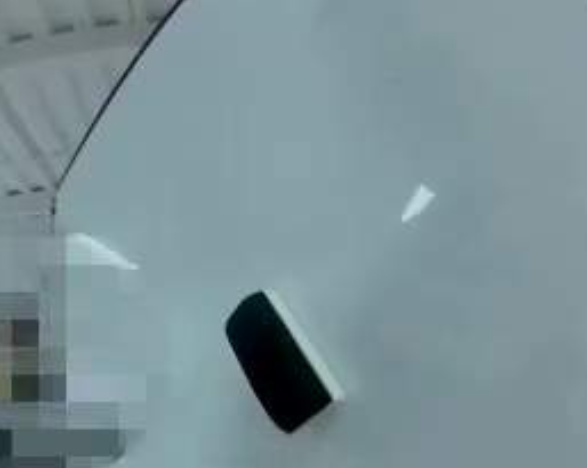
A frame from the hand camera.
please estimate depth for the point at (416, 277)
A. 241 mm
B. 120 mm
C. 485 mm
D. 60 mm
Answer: A.
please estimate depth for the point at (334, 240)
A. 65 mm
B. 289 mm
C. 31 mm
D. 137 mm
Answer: B.
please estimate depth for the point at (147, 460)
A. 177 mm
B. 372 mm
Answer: B.
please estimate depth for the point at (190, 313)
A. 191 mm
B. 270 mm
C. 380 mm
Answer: C.
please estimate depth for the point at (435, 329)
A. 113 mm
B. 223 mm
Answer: B.
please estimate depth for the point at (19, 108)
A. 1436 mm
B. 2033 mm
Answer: B.
